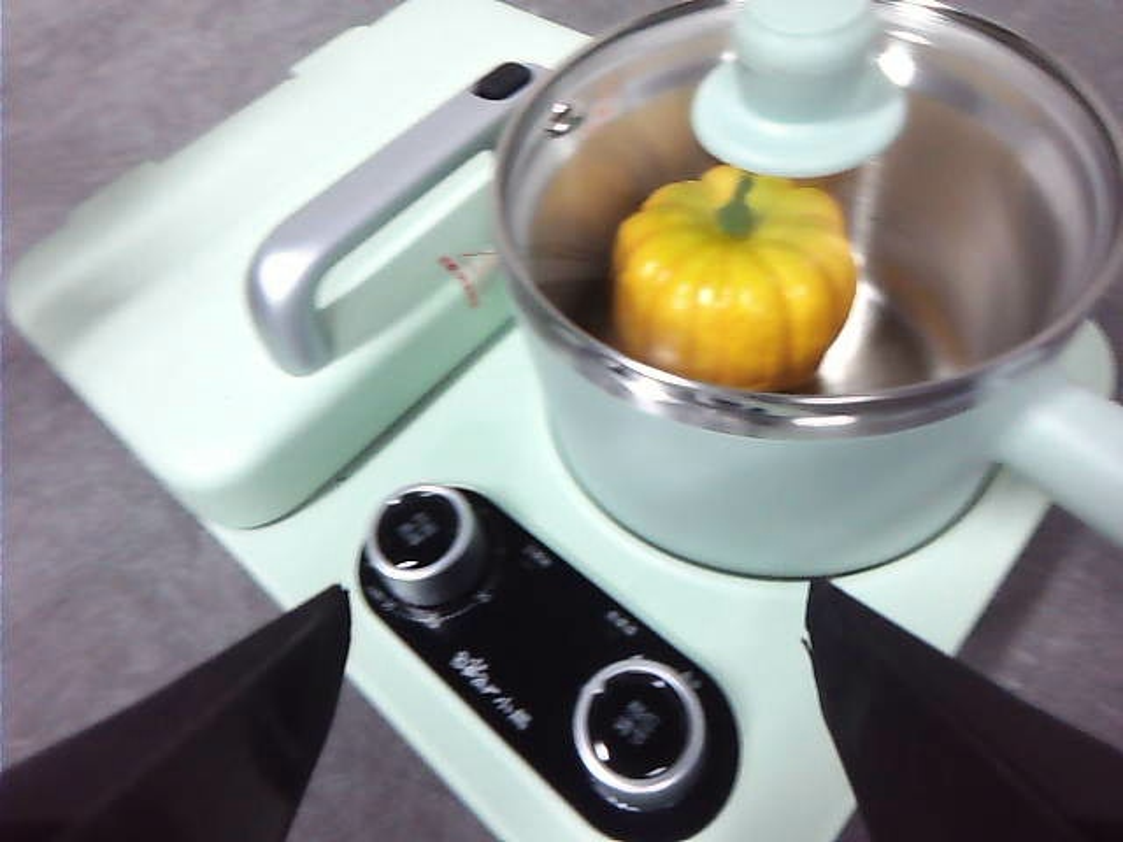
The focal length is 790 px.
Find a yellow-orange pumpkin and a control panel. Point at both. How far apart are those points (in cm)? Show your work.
Yellow-orange pumpkin: at (736, 278), depth ≈ 24.2 cm
Control panel: at (544, 676), depth ≈ 22.8 cm
Difference in the image plane ≈ 13.1 cm
Depth difference = 24.2 − 22.8 = 1.4 cm
Distance = √(difference in the image plane² + depth difference²) = √(13.1² + 1.4²) = 13.2 cm
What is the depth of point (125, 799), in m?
0.071
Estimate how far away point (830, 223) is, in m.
0.252
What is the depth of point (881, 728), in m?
0.096
